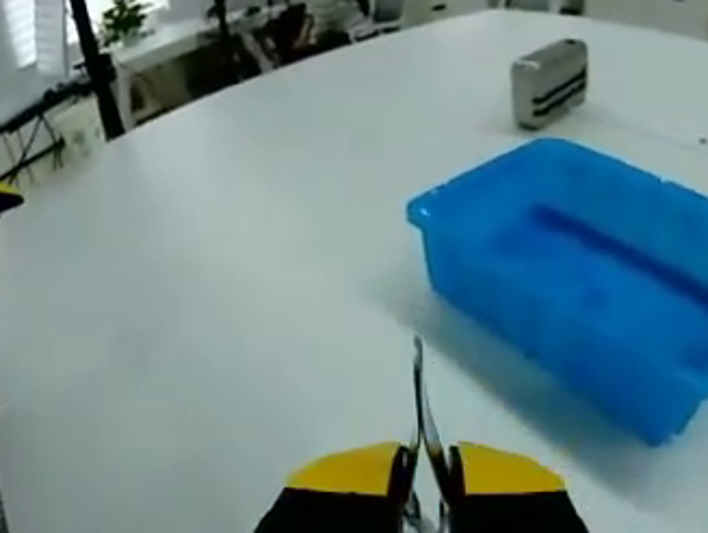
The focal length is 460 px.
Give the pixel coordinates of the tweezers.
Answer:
(425, 414)

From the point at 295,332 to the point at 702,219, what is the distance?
229 mm

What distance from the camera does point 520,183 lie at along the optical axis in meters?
0.262

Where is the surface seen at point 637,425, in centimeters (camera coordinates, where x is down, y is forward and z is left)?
(6.9, 15.2, -11.2)

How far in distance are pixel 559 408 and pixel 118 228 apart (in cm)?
38.4

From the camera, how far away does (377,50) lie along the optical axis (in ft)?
2.402

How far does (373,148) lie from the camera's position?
412mm

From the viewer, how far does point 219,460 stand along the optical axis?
7.55 inches

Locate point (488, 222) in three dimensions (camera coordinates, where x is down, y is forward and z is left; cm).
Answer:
(-2.6, 26.1, -7.9)

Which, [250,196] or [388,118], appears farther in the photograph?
[388,118]

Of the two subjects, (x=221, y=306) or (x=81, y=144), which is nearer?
(x=221, y=306)

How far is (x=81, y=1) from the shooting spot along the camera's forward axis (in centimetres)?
63.1

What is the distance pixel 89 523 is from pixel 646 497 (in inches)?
9.60

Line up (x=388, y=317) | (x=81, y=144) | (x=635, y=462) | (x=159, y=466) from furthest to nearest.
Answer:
(x=81, y=144)
(x=388, y=317)
(x=159, y=466)
(x=635, y=462)

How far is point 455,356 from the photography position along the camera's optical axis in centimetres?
21.4

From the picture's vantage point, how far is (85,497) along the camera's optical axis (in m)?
0.179

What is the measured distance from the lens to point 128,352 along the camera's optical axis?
0.844ft

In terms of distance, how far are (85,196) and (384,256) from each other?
394 mm
